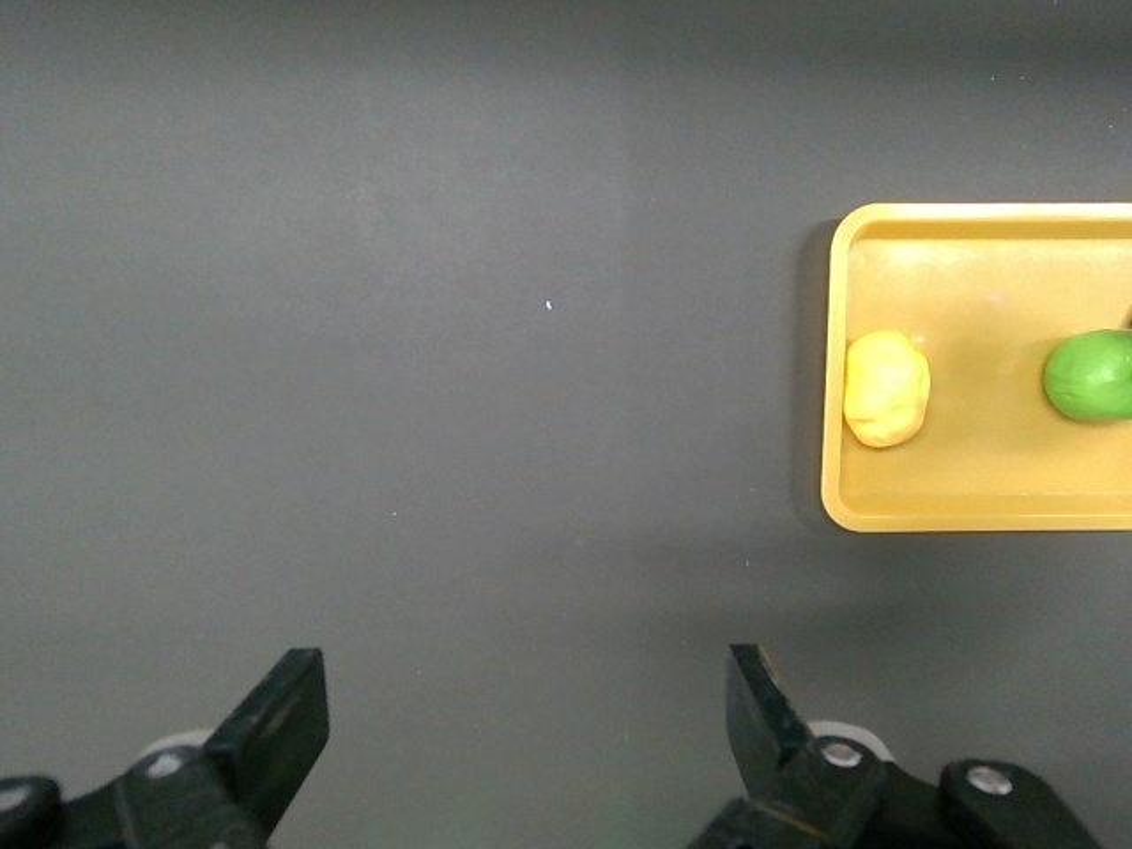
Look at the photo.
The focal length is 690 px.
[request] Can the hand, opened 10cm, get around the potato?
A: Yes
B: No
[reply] A
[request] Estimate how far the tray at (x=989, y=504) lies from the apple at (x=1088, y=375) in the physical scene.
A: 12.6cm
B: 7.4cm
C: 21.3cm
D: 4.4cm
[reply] A
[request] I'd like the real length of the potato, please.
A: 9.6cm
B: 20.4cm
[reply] A
